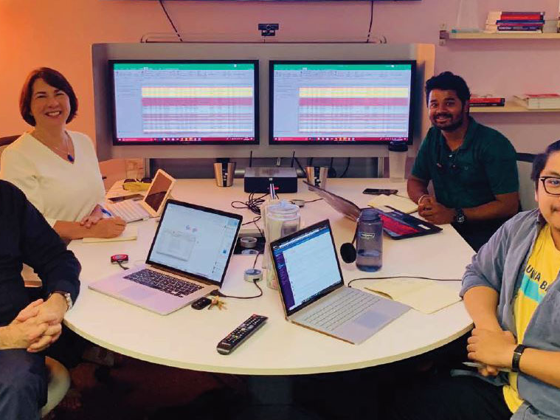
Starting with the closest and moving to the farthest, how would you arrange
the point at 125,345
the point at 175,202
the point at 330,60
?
the point at 125,345 → the point at 175,202 → the point at 330,60

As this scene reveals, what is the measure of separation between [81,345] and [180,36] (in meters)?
1.79

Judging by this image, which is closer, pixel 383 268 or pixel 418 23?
pixel 383 268

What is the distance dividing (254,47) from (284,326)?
1927 mm

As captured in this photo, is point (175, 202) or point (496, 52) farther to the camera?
point (496, 52)

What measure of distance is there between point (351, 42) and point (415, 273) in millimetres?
1781

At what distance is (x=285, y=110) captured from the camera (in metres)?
3.44

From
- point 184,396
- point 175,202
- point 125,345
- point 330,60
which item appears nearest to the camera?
point 125,345

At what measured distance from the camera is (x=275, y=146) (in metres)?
3.53

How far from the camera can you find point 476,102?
11.9ft

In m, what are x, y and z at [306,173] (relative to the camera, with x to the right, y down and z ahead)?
(0.13, -0.18, 3.38)

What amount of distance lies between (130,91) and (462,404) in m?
2.23

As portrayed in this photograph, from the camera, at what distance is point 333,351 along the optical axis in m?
1.70

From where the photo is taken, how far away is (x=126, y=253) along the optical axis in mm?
2383

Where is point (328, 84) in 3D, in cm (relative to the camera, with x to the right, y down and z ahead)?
(24, -61, 340)

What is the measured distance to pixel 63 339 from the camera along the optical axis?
234 centimetres

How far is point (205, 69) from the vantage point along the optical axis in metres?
3.36

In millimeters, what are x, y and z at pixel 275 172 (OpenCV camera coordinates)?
(-22, -183, 3362)

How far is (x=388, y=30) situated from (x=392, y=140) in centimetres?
67

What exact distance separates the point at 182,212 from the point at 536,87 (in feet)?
8.15

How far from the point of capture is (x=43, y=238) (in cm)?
217

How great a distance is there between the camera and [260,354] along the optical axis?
167 centimetres

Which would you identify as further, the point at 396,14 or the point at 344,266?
the point at 396,14
